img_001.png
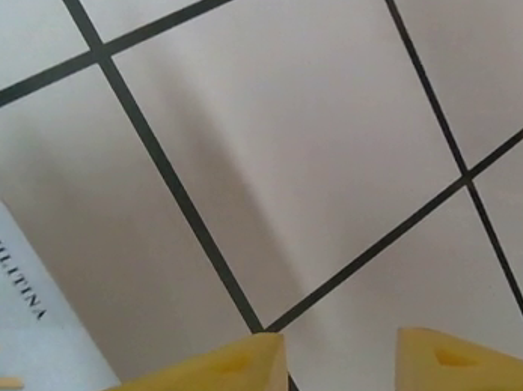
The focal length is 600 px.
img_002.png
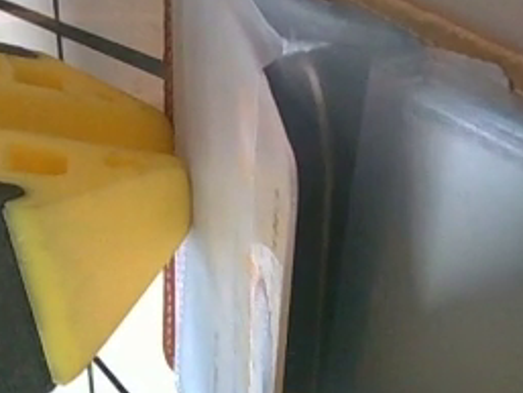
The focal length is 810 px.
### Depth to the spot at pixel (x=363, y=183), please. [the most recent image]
0.097 meters.

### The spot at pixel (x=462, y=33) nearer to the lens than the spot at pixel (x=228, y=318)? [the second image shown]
Yes.

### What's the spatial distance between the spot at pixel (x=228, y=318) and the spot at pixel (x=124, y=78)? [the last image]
0.075 meters.

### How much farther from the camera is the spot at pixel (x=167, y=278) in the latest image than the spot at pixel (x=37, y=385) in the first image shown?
0.067 meters.

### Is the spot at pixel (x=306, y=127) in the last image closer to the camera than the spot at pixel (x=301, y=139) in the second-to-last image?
Yes.

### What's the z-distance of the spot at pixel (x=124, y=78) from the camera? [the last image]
0.182 meters.

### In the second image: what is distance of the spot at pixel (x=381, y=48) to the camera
0.094 meters.

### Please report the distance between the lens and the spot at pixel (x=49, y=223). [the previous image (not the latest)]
0.167 meters.

